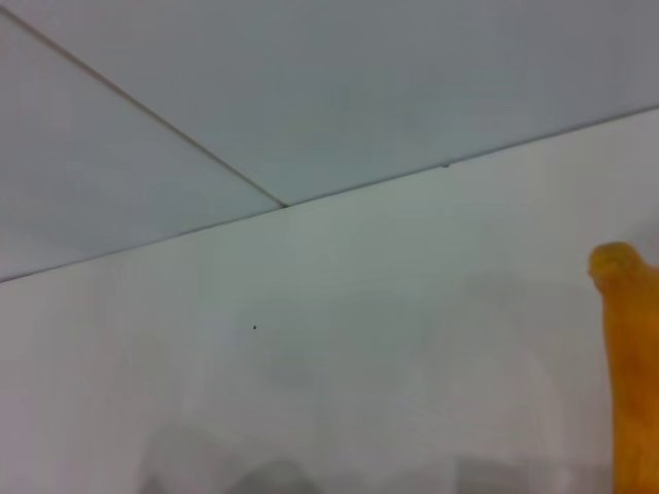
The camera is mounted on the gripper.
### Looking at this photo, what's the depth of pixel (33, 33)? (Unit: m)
Somewhere near 0.265 m.

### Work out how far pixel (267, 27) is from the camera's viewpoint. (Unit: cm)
The depth is 25.7 cm.

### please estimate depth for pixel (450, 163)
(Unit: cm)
Pixel (450, 163) sits about 34.8 cm away.

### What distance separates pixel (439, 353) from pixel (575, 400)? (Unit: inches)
Straight line: 2.7 in.

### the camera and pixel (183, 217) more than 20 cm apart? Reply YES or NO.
YES

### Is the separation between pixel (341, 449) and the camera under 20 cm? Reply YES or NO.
NO

